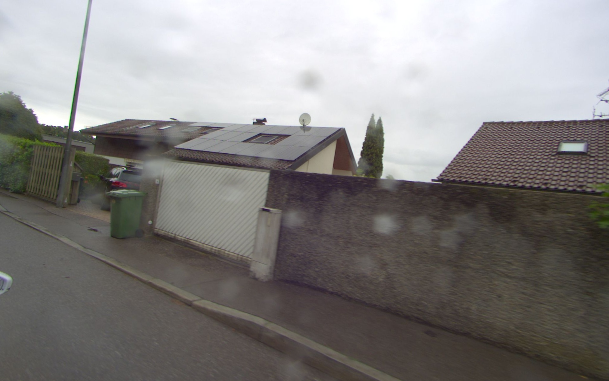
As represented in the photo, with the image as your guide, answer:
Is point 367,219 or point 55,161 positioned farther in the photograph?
point 55,161

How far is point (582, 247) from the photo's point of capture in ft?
10.6

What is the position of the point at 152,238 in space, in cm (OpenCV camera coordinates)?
(-364, 91, 744)

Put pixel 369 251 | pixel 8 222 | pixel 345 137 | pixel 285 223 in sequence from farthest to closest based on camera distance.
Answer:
pixel 345 137 → pixel 8 222 → pixel 285 223 → pixel 369 251

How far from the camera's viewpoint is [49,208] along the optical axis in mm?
9773

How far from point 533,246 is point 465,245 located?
2.21ft

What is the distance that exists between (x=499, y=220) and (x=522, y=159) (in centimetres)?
1013

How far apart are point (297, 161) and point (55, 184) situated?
29.0 ft

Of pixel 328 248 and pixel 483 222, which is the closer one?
pixel 483 222

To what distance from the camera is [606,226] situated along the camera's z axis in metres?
3.04

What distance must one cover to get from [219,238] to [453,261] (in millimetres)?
4482

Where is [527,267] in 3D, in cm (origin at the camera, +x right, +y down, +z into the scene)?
(244, 72, 345)

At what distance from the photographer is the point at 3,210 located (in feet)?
28.7

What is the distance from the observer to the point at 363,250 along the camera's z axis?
14.6ft

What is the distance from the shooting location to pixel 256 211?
6.06 metres

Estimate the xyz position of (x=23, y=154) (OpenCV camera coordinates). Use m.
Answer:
(-10.89, -1.66, 12.08)

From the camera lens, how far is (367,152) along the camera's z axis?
47.7ft

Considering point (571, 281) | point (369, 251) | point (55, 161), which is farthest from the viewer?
point (55, 161)

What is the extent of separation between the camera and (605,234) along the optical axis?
3.15 m

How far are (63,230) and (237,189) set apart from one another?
432cm

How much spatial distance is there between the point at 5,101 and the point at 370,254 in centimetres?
2279

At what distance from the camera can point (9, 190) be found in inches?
516

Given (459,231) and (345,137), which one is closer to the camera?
(459,231)
